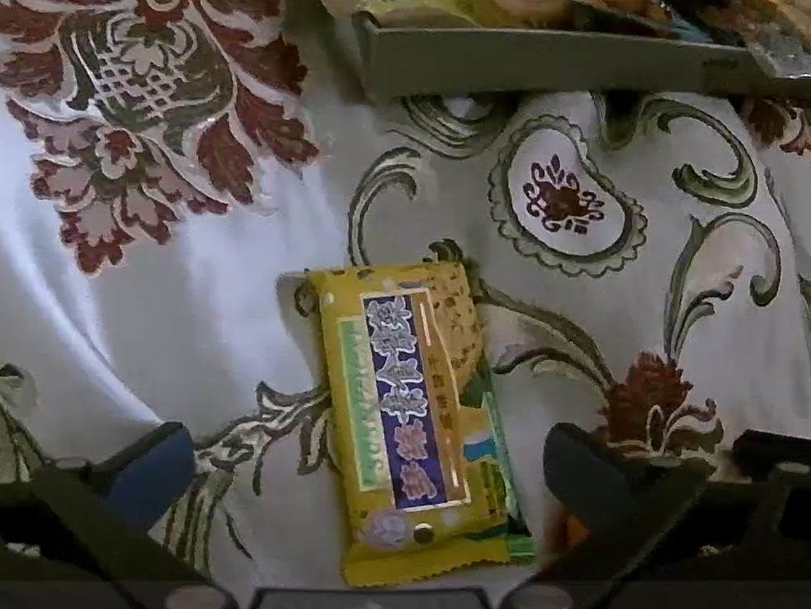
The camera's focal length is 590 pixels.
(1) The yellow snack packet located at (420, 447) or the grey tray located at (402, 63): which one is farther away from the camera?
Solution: I think the grey tray.
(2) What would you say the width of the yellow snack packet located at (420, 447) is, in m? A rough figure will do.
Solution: Around 0.05m across.
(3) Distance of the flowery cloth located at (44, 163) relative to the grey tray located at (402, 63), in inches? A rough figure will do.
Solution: About 6in.
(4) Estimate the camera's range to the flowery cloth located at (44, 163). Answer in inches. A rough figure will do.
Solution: I'd estimate 7in.
